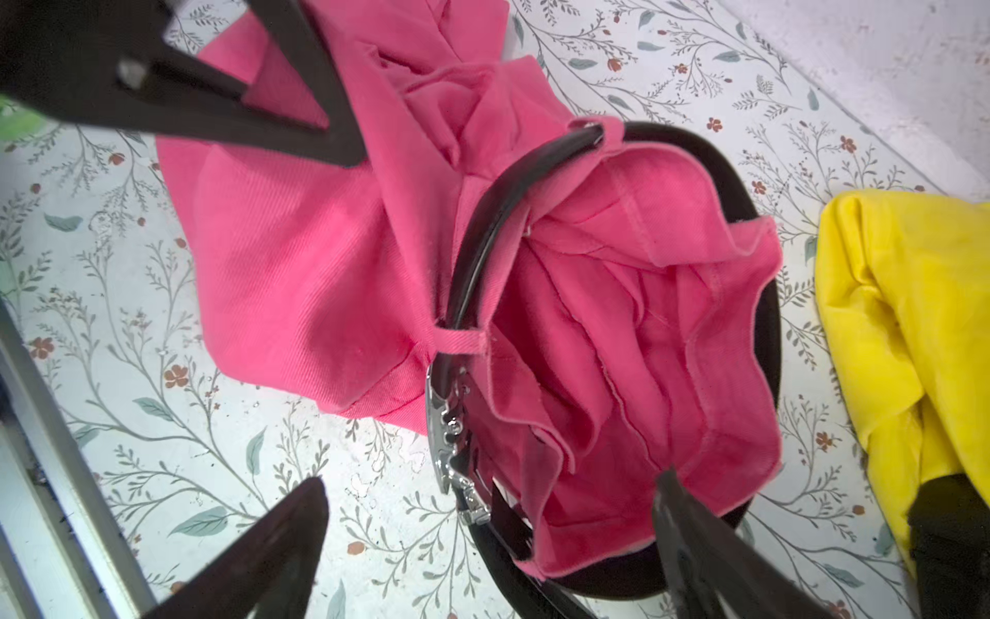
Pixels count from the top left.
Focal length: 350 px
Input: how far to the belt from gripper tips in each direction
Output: Right 79 mm; down 138 mm; forward 54 mm.
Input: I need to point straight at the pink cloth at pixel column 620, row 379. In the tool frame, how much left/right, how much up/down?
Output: Right 89 mm; down 65 mm.
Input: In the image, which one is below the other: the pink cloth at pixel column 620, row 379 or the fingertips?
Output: The fingertips.
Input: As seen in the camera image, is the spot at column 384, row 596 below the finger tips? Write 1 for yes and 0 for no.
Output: 1.
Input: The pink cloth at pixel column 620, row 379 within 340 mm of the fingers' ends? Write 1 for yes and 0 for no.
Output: 1
